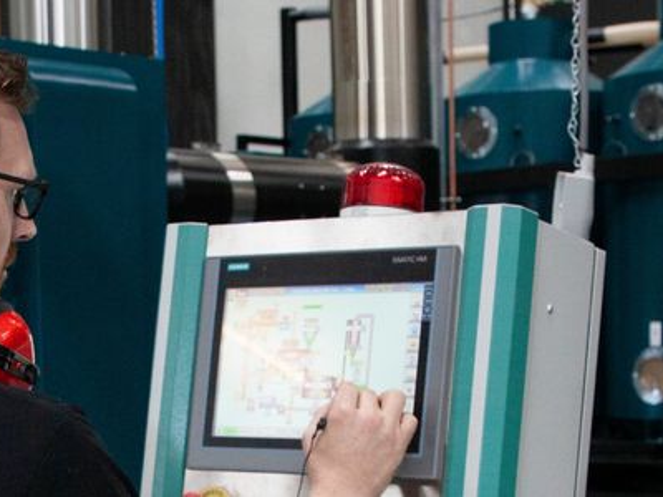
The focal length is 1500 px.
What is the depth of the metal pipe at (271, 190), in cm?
255.1
